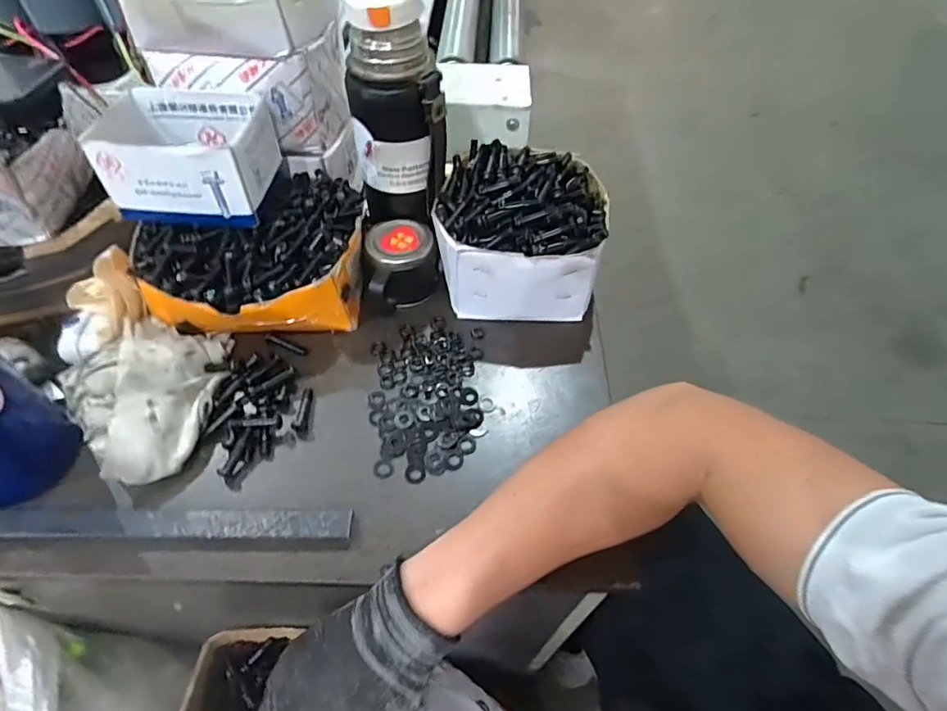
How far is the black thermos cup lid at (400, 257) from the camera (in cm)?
48.4
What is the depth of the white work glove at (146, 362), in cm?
41.1
